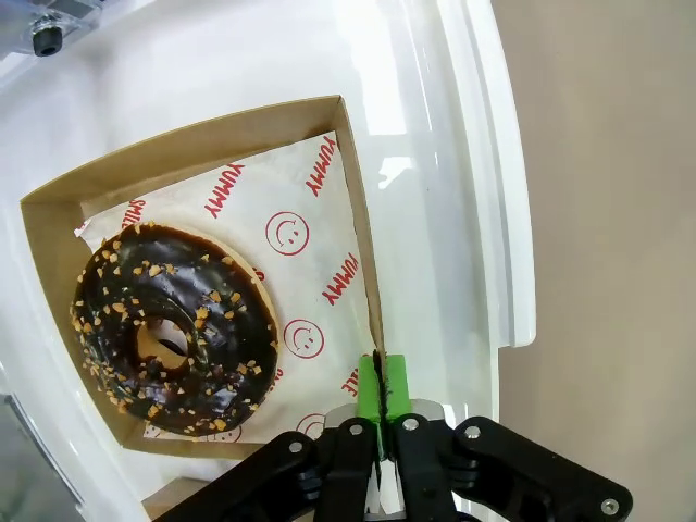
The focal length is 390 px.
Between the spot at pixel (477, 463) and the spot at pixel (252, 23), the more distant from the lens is the spot at pixel (252, 23).
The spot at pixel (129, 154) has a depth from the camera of 13 centimeters.
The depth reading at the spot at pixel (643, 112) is 14 centimeters.
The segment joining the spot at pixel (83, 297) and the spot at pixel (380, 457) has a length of 13 centimeters.
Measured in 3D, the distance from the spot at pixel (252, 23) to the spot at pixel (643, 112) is 18 centimeters.
